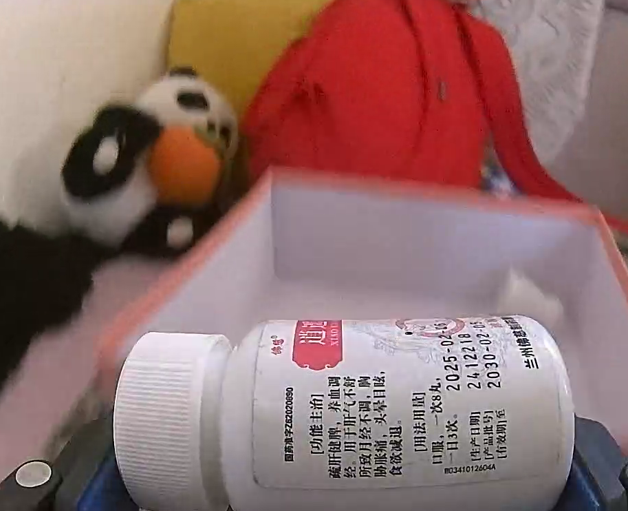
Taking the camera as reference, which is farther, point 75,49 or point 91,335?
point 75,49

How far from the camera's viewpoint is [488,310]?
439mm

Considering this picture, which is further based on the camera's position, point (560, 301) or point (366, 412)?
point (560, 301)

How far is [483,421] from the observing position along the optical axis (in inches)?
2.73

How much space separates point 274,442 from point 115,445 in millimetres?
33

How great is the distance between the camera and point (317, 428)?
0.237 feet

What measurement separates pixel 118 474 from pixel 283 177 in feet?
1.282

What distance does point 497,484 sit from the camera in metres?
0.065

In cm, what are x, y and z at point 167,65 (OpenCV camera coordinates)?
(-28.0, -34.9, 71.1)

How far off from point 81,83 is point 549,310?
2.247 feet

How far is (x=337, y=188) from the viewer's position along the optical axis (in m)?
0.435

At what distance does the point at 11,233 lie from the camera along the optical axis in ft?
1.347

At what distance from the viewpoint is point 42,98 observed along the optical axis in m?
0.472

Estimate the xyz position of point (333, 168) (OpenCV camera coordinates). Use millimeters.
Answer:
(26, -116, 565)

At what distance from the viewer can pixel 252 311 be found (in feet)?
1.358

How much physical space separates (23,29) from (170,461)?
1.921 feet
